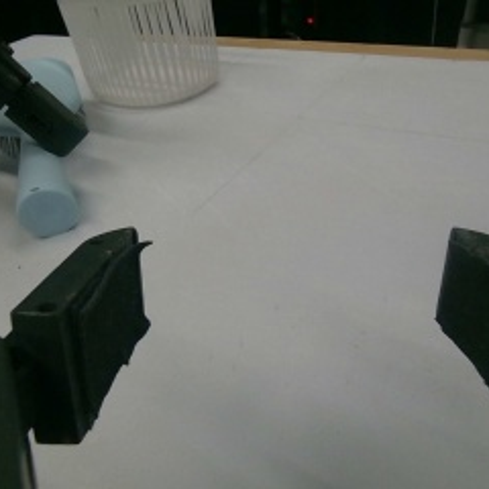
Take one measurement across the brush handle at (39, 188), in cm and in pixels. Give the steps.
Actual span ~ 2.6 cm
Edge pixels: (19, 188), (70, 188)
Span in pixels = 70 - 19 = 51 px
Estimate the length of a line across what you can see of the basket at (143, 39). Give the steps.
Actual span ~ 11.4 cm
Edge pixels: (78, 52), (216, 52)
Span in pixels = 216 - 78 = 138 px
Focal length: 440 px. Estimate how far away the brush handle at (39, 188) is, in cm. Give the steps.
Depth = focal length * actual span / span in pixels = 440 * 2.6 / 51 = 22.4 cm
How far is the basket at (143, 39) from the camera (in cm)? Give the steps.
Depth = focal length * actual span / span in pixels = 440 * 11.4 / 138 = 36.3 cm
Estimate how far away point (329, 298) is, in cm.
18.7
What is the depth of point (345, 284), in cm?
19.2
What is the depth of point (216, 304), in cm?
19.1
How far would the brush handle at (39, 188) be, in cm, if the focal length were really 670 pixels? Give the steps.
Depth = focal length * actual span / span in pixels = 670 * 2.6 / 51 = 34.2 cm
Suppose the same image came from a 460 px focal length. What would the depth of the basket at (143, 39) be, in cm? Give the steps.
Depth = focal length * actual span / span in pixels = 460 * 11.4 / 138 = 38.0 cm
